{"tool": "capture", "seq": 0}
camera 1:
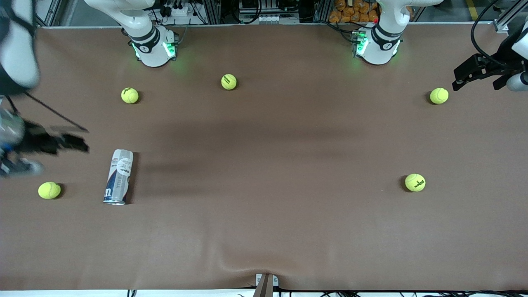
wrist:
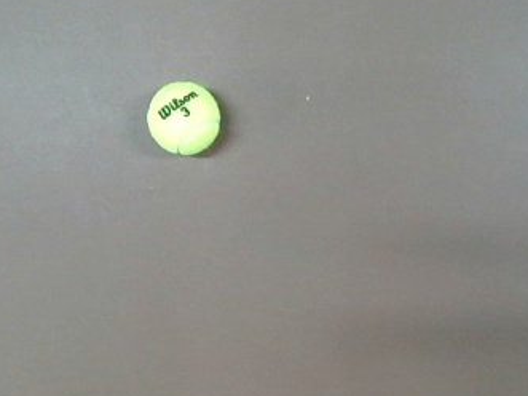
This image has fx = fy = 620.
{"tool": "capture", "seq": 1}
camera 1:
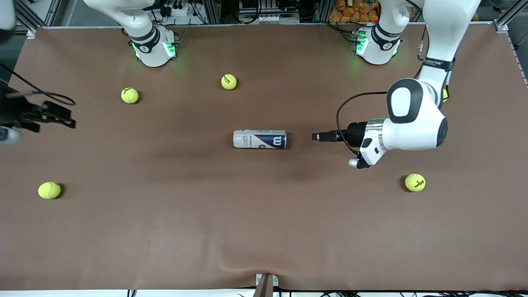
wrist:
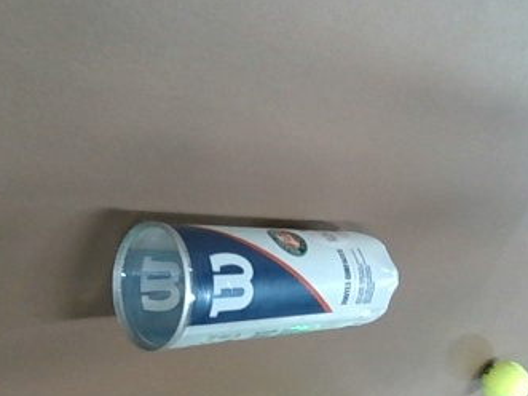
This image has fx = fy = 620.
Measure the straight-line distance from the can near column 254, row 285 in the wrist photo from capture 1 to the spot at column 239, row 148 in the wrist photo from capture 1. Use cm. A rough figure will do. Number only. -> 9
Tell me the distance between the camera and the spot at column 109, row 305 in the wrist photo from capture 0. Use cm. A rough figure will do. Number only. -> 66
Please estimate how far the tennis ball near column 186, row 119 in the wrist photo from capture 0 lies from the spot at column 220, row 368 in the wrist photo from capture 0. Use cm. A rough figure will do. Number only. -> 27
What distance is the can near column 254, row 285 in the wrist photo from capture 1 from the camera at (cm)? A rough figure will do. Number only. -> 36
